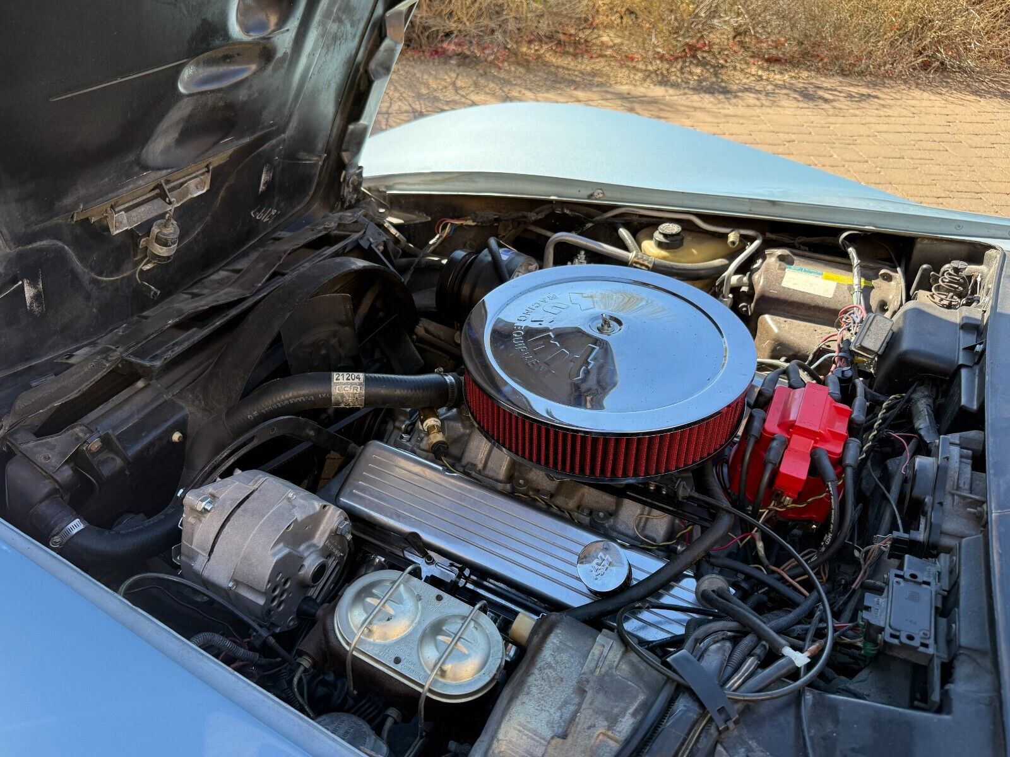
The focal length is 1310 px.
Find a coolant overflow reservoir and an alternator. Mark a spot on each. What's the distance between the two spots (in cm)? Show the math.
Coolant overflow reservoir: at (684, 246), depth ≈ 193.6 cm
Alternator: at (262, 543), depth ≈ 136.1 cm
Gap in the image plane ≈ 63.3 cm
Depth gap = 193.6 - 136.1 = 57.5 cm
Distance = √(gap in the image plane² + depth gap²) = √(63.3² + 57.5²) = 85.5 cm
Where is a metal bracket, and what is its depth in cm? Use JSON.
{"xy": [153, 199], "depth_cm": 152.3}
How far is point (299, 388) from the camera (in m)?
1.491
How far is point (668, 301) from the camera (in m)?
1.576
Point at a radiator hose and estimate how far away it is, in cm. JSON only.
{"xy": [203, 446], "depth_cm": 150.1}
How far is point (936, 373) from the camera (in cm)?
158.0
